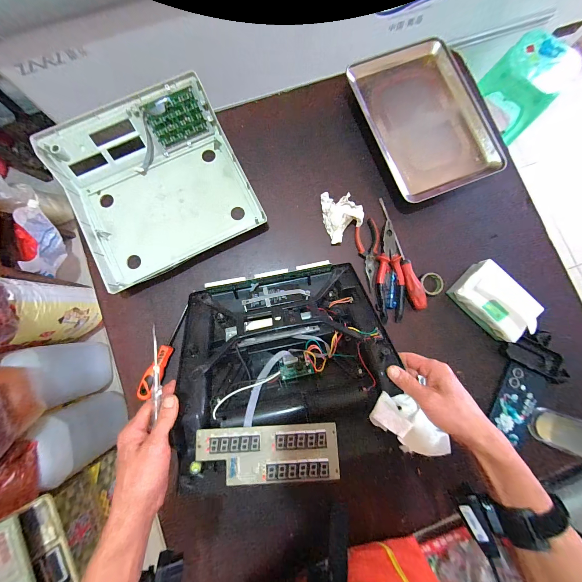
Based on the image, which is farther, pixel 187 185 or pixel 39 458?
pixel 39 458

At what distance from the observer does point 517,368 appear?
0.540 metres

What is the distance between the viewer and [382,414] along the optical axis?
344 mm

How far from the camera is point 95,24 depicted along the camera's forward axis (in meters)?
0.796

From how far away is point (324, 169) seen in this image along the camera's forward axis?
60.4 cm

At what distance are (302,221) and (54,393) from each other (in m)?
1.106

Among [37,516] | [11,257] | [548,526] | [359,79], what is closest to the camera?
[548,526]

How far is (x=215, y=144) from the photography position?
577 mm

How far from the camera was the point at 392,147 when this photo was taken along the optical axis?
58.2 centimetres

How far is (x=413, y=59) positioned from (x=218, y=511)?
40.57 inches

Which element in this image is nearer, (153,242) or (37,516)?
(153,242)

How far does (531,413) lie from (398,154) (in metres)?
0.607

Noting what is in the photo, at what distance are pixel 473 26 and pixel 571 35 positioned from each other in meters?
0.538

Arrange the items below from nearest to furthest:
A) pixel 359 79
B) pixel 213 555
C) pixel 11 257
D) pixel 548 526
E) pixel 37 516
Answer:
pixel 548 526 → pixel 213 555 → pixel 359 79 → pixel 37 516 → pixel 11 257

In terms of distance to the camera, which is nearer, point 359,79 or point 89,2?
point 359,79

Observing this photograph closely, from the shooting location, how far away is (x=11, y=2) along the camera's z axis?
25.36 inches

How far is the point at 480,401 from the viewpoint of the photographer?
0.541 metres

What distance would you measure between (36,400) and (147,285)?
66.2 centimetres

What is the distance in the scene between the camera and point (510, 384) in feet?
1.772

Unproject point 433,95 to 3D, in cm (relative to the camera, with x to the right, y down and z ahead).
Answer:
(32.0, -43.9, 59.1)

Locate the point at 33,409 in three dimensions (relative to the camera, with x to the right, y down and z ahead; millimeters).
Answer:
(-778, 357, 792)

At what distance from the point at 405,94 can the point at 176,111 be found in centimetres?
50.1

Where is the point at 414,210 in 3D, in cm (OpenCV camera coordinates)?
(26.1, -17.0, 55.5)
